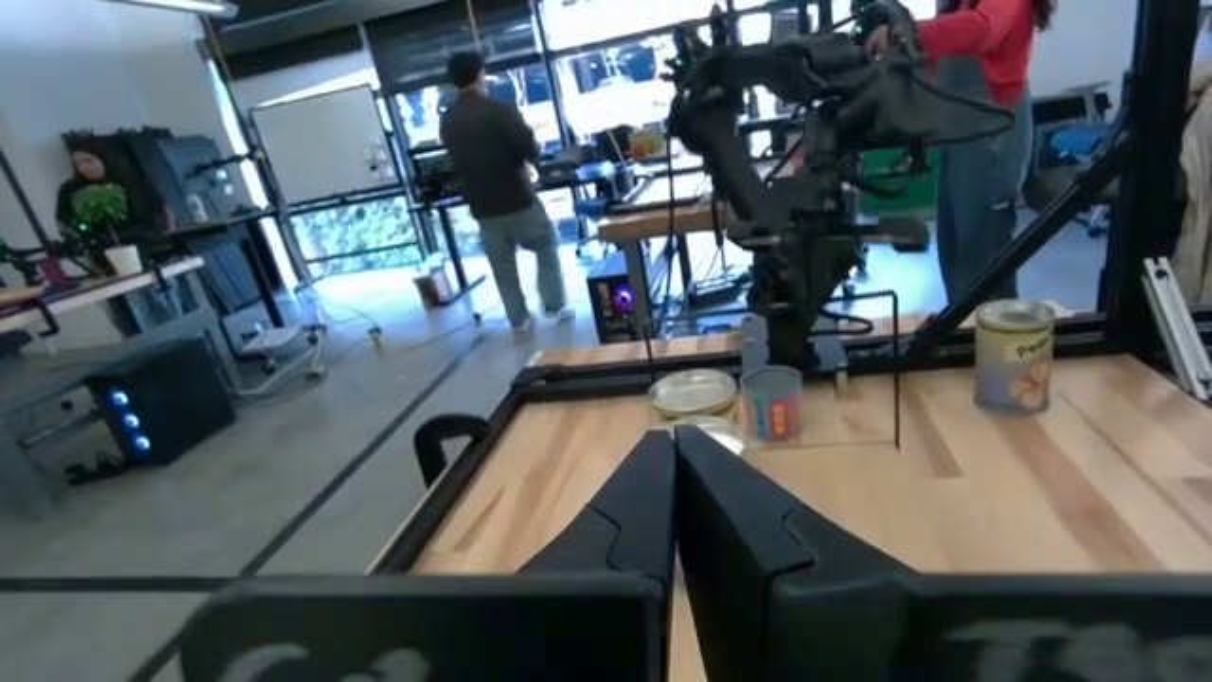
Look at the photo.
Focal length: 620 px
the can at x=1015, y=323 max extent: 112 mm
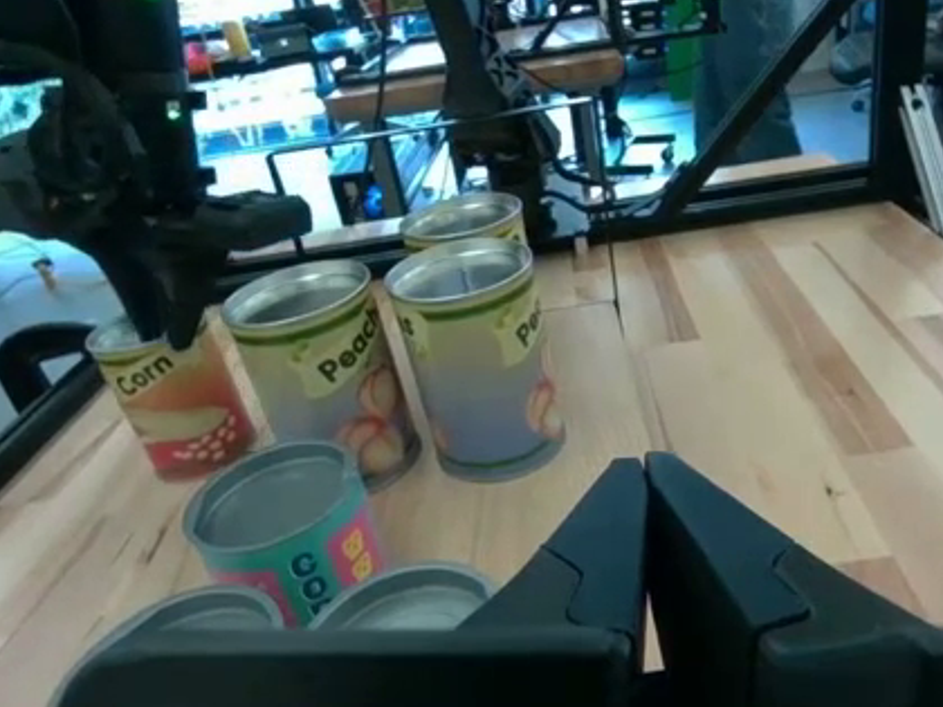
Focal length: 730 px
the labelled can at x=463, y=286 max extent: 116 mm
